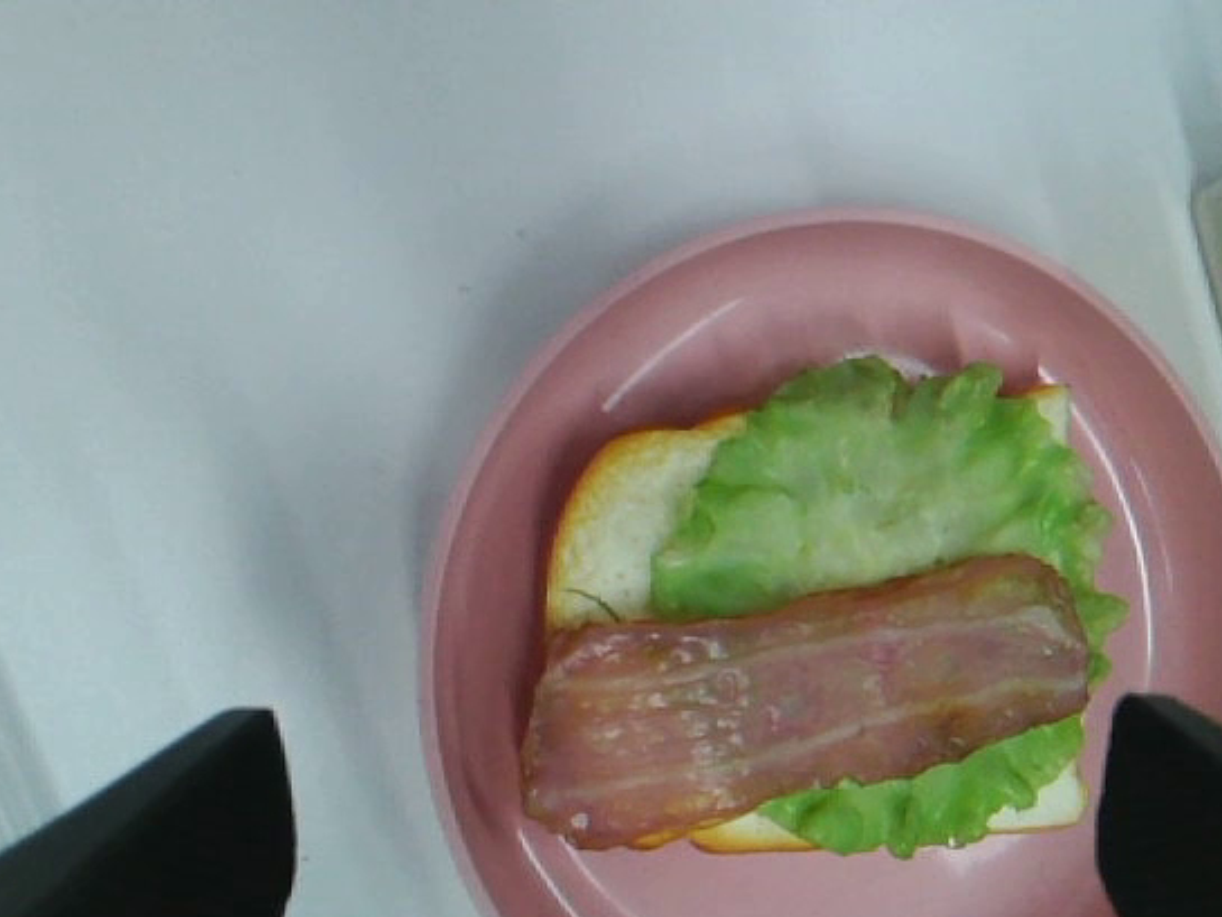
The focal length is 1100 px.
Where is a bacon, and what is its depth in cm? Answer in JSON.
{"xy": [667, 729], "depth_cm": 24.3}
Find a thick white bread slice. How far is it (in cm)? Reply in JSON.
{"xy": [626, 498], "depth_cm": 24.7}
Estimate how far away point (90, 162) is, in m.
0.240
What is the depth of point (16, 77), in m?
0.236
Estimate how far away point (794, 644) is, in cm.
24.8
